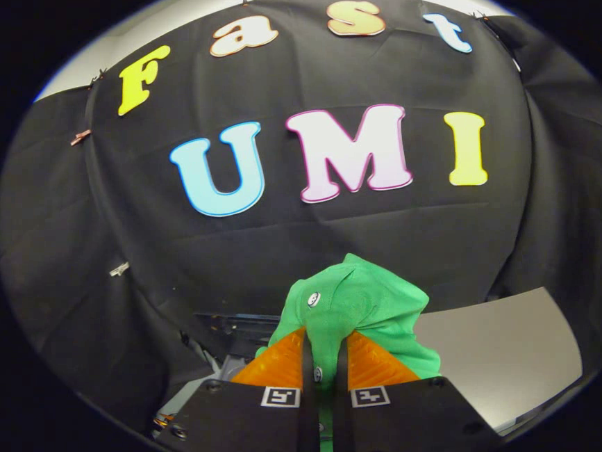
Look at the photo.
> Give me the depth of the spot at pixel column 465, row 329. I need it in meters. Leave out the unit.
0.272
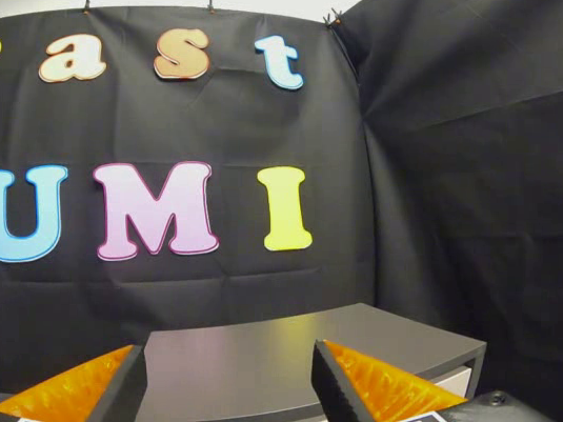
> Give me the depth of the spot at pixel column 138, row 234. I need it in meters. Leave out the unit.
0.924
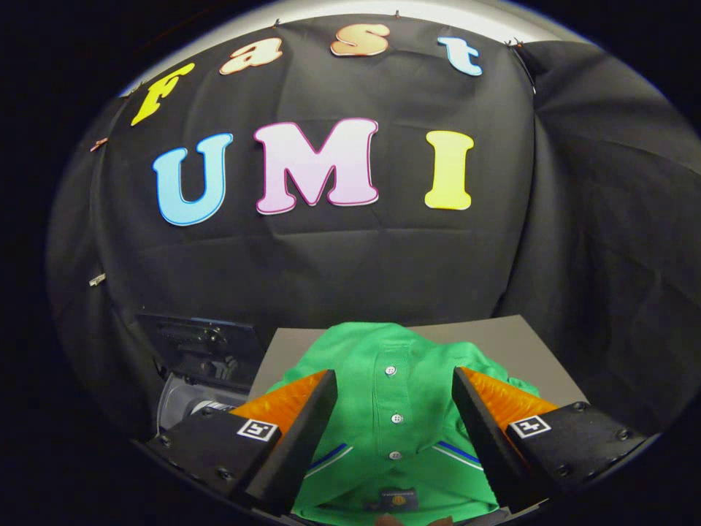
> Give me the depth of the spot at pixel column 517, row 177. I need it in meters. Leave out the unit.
0.606
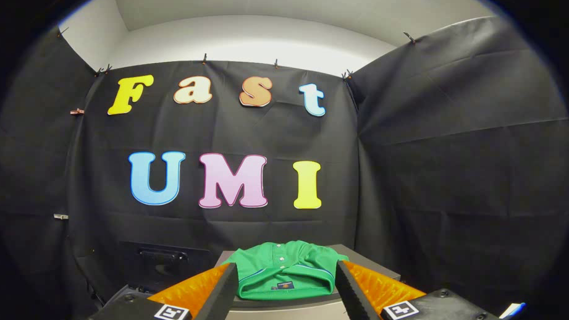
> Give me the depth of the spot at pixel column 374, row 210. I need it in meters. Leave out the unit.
0.988
